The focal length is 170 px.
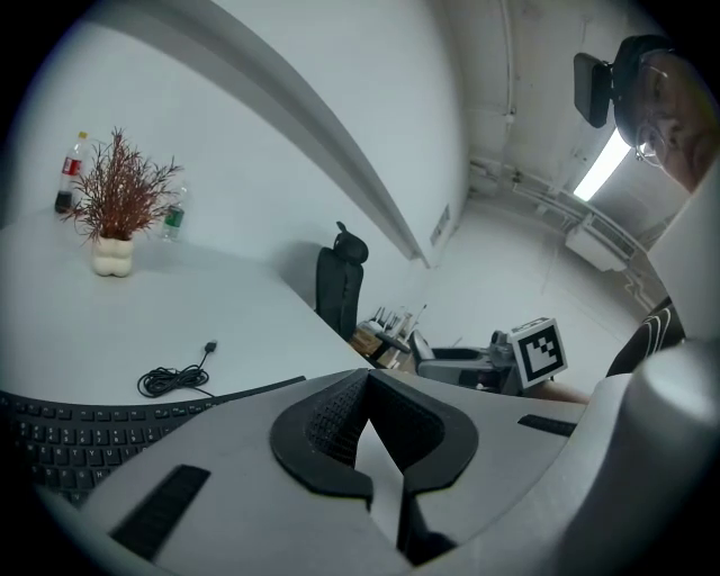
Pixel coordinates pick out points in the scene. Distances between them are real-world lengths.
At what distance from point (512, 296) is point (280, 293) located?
116.75 inches

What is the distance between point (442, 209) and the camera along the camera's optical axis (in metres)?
1.87

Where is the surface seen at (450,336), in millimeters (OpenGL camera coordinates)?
(1339, -761, -2437)

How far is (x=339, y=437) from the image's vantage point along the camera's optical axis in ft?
0.23

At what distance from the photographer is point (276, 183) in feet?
2.08

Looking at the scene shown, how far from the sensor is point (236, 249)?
25.44 inches

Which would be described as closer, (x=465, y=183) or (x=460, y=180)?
(x=460, y=180)

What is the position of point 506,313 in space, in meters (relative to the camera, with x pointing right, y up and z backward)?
(2.134, -0.377, -2.107)

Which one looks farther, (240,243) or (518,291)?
(518,291)

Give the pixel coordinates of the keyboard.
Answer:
(62, 433)

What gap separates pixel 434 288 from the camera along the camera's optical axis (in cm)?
269.0

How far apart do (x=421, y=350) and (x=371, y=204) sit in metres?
1.17

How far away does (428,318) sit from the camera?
2654 millimetres

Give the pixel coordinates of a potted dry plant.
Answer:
(114, 215)

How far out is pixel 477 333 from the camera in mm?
2262

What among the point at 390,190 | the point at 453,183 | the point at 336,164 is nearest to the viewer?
the point at 336,164

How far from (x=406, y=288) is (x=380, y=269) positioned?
0.99 m

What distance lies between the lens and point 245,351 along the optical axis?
0.27 m

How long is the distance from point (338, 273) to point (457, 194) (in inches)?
88.43
